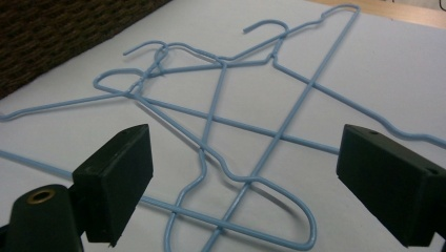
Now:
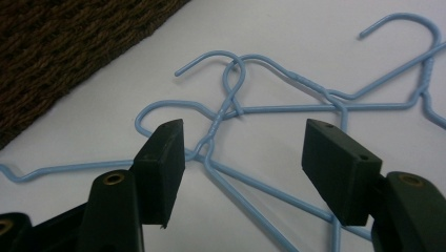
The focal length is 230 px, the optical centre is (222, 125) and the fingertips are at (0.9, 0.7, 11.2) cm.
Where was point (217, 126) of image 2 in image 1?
[145, 77]
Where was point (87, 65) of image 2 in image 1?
[63, 52]
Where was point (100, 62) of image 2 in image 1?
[73, 51]
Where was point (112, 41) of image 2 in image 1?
[82, 37]
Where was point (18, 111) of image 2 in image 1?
[9, 77]
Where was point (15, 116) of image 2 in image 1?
[6, 79]
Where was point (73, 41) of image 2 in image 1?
[54, 33]
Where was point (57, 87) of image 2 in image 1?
[39, 63]
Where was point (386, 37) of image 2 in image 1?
[259, 31]
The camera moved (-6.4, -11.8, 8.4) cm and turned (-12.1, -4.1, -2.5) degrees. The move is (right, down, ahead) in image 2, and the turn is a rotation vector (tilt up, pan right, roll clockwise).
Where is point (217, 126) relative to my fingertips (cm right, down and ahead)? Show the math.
Same point in image 1: (145, 77)
Lens distortion: small
Without the rotation = (145, 77) rotated by (12.1, 4.1, 2.5) degrees = (162, 22)
Shift in y = 22 − 126 = -104 px
Pixels from centre = 22 − 125 = -103 px
Depth = (focal length × move down − pixels from centre × move ahead) / shift = (230 × (-11.8) − (-103) × 8.4) / (-104) = (-2714 − (-865.2)) / (-104) = -1848.8 / (-104) = 17.8 cm
Right of the camera = (x − centre x) × depth / focal length = (217 − 222) × 17.8 / 230 = -0.4 cm
Down from the camera = (y − centre y) × depth / focal length = (126 − 125) × 17.8 / 230 = 0.1 cm
Offset = (right, down, depth) − fingertips = (-0.4, 0.1, 17.8) − (0.9, 0.7, 11.2) = (-1.3, -0.6, 6.6) cm
Between the fingers? no
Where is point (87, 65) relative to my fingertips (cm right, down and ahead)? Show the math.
Same point in image 1: (63, 52)
Lens distortion: small
Without the rotation = (63, 52) rotated by (12.1, 4.1, 2.5) degrees = (77, -8)
Shift in y = -8 − 65 = -73 px
Pixels from centre = -8 − 125 = -133 px
Depth = (focal length × move down − pixels from centre × move ahead) / shift = (230 × (-11.8) − (-133) × 8.4) / (-73) = (-2714 − (-1117.2)) / (-73) = -1596.8 / (-73) = 21.9 cm
Right of the camera ≈ -13.0 cm
Down from the camera ≈ -5.8 cm
Offset = (right, down, depth) − fingertips = (-13.0, -5.8, 21.9) − (0.9, 0.7, 11.2) = (-13.9, -6.5, 10.7) cm
Between the fingers? no
